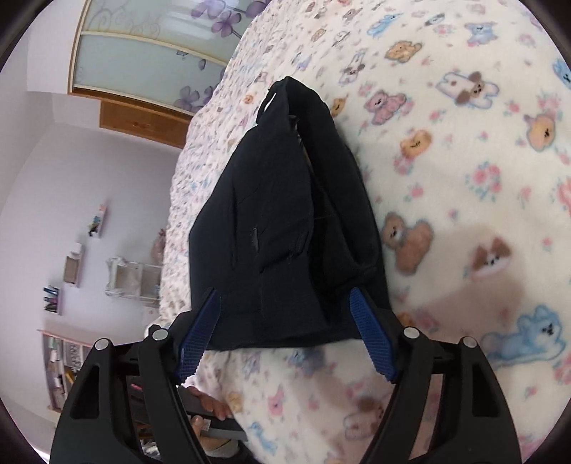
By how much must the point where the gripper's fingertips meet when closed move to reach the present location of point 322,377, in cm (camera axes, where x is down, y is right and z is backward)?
(7.4, 2.7, -1.0)

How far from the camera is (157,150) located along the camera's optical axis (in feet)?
9.718

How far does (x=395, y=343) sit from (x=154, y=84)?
267.4 cm

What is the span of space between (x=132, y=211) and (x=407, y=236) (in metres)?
3.134

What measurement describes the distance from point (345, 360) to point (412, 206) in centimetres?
11.2

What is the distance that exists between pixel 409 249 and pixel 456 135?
7.7 cm

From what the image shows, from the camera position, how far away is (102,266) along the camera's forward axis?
192.8 centimetres

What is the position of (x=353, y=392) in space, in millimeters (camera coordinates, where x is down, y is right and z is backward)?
(107, 45, -112)

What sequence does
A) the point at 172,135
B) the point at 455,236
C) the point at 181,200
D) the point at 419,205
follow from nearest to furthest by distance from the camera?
the point at 455,236 < the point at 419,205 < the point at 181,200 < the point at 172,135

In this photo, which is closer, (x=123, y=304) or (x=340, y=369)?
(x=340, y=369)

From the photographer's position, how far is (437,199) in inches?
3.97

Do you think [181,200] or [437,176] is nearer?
[437,176]

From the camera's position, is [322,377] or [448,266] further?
[322,377]

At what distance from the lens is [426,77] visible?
10.6 cm

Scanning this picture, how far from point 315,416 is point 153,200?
3.212 meters

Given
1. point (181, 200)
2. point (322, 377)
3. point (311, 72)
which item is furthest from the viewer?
point (181, 200)

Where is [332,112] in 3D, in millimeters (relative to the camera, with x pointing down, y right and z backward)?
(-114, 45, -186)

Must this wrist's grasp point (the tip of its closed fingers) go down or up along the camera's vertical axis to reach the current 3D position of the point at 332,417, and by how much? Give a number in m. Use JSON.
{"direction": "down", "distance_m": 0.096}

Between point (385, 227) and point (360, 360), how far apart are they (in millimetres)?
89

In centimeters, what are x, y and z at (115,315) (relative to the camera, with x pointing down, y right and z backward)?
(95.6, -194.2, -181.6)

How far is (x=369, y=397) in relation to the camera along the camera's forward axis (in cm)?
10.2

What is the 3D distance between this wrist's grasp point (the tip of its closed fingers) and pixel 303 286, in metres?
0.011

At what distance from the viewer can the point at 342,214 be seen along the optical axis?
0.137m

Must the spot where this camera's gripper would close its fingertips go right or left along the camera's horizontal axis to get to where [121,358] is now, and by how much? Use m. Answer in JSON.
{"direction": "left", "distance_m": 0.065}

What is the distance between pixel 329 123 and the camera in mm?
154

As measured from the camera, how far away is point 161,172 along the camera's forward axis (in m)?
2.879

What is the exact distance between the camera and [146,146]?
285.6cm
